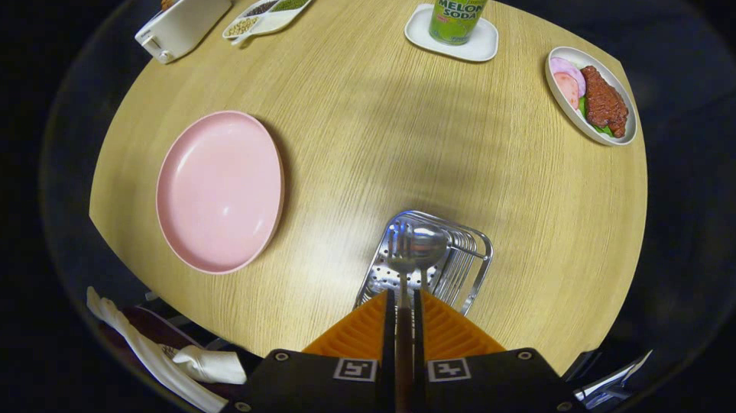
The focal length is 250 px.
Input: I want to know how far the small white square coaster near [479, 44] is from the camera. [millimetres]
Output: 259 millimetres
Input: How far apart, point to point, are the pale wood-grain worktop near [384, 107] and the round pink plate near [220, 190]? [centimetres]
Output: 22.9 centimetres
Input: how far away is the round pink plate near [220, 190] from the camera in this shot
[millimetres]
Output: 270 millimetres
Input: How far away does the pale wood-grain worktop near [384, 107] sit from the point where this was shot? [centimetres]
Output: 27.0 centimetres
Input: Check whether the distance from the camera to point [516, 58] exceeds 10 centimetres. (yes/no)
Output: Yes
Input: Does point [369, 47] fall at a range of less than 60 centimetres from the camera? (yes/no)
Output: Yes
